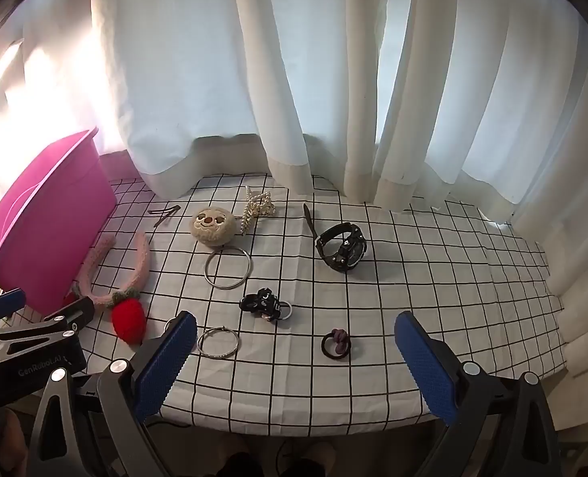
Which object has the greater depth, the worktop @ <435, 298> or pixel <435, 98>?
worktop @ <435, 298>
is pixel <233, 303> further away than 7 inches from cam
yes
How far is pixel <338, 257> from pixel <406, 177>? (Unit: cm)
18.0
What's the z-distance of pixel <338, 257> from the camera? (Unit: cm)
32.5
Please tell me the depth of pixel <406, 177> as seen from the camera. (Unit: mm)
363
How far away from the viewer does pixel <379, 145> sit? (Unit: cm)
36.4
